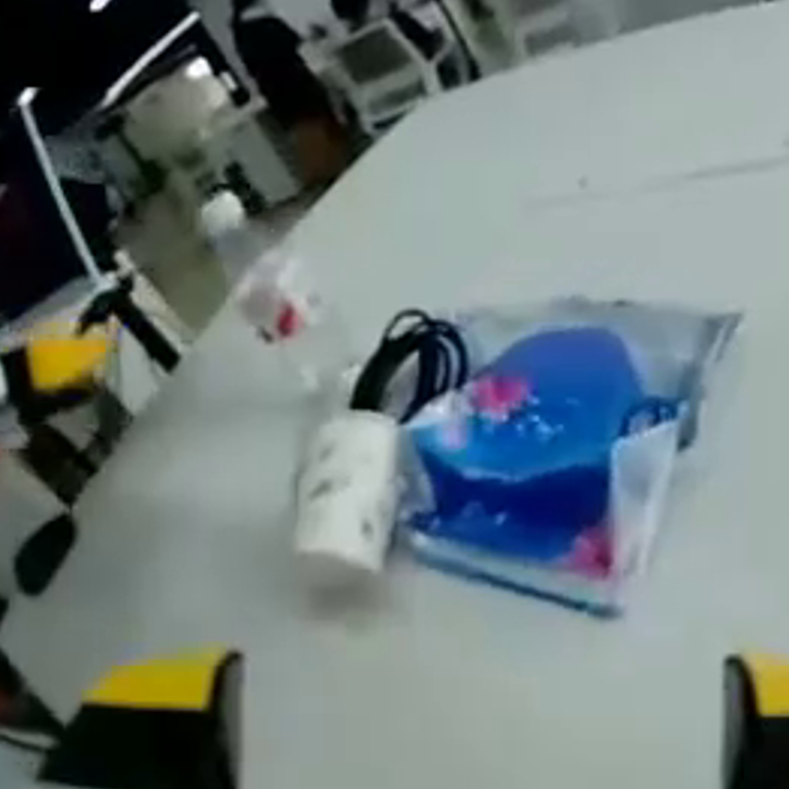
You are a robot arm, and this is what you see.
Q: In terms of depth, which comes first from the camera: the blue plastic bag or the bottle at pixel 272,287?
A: The blue plastic bag.
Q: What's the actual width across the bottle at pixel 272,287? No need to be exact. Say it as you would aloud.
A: Six centimetres.
